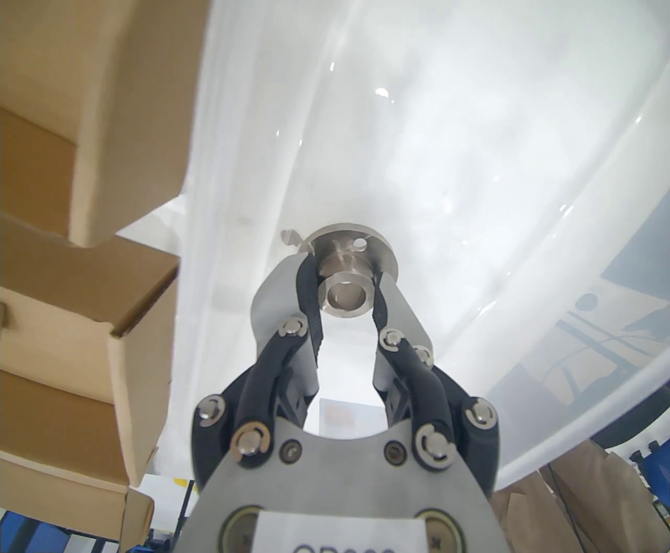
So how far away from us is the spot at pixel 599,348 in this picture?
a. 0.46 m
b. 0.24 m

b

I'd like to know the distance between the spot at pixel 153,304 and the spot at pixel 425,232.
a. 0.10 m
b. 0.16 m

b

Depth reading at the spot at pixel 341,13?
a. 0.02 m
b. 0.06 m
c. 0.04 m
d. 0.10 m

d

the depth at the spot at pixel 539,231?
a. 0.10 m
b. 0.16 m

b

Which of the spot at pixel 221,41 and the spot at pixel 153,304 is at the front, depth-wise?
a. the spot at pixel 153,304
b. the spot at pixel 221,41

b

